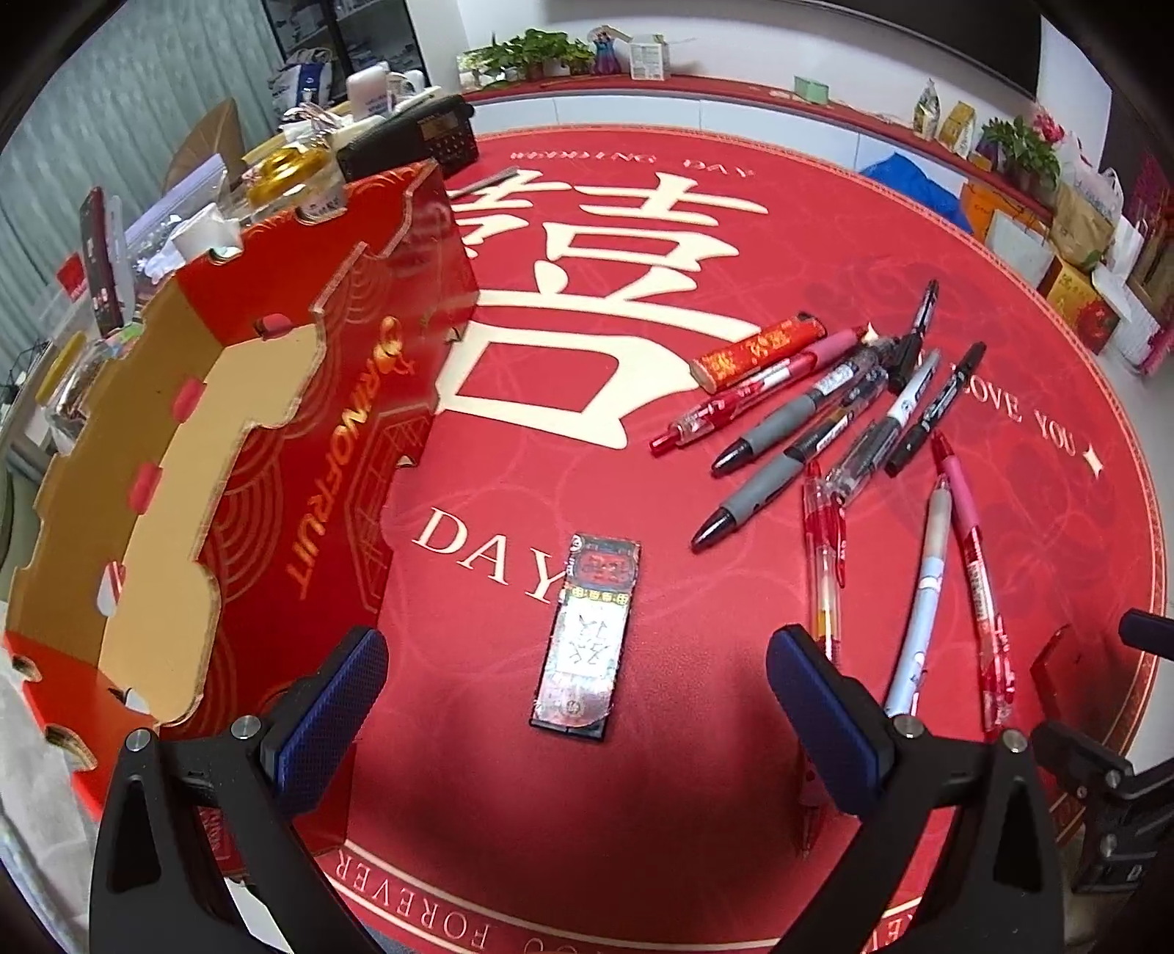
Turning the camera which way, left or right, would succeed in moving the red cardboard box at [243, 470] toward the centre of the frame?
=> left
Before grasping, the arm should get the red cardboard box at [243, 470] into the image centre. Should the camera yaw right or left?
=> left
